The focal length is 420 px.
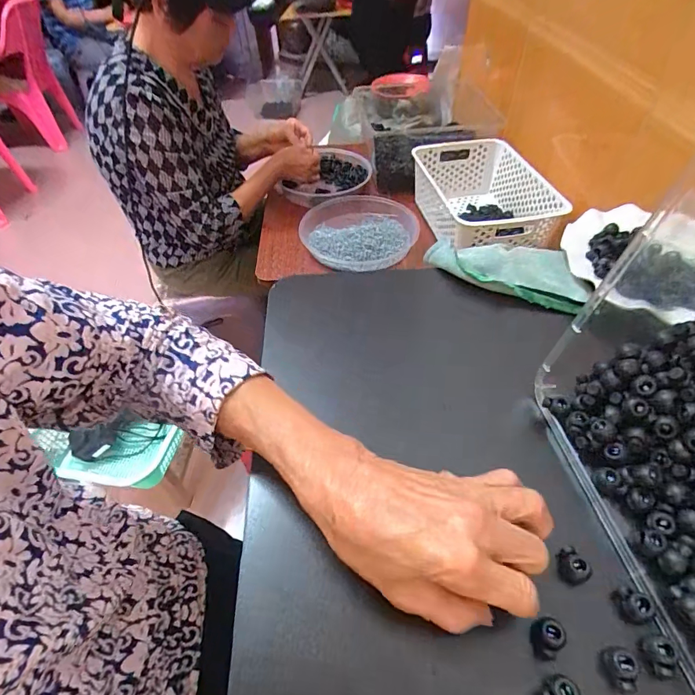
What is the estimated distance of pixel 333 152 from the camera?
1136 mm

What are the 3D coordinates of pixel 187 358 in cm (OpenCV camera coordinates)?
(-11.8, 0.8, 30.6)

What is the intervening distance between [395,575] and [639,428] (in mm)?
197

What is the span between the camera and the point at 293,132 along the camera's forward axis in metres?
1.105

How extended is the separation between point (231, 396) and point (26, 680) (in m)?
0.170

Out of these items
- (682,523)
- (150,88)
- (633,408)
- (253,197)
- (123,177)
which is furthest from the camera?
(253,197)

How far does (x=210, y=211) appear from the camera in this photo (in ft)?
2.869

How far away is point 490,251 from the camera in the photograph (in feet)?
1.498

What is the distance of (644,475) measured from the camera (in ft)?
0.888

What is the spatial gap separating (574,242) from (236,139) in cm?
101.1

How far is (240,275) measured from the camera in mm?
1112

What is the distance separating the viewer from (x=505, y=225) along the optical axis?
702 millimetres

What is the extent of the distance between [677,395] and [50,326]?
39.4 cm

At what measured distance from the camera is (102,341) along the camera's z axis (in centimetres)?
27.6

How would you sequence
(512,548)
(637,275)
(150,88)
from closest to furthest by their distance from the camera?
(512,548), (637,275), (150,88)

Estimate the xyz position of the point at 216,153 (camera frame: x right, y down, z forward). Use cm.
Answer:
(-31.4, -46.5, 99.6)

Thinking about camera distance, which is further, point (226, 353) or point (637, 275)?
point (637, 275)

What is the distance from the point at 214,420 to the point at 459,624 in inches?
7.61

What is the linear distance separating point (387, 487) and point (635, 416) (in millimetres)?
187

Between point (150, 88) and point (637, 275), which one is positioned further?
point (150, 88)

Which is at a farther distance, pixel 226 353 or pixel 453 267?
pixel 453 267

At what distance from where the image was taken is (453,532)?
0.206 metres

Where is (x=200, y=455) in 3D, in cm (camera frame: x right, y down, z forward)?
(-38.0, 27.8, 107.2)
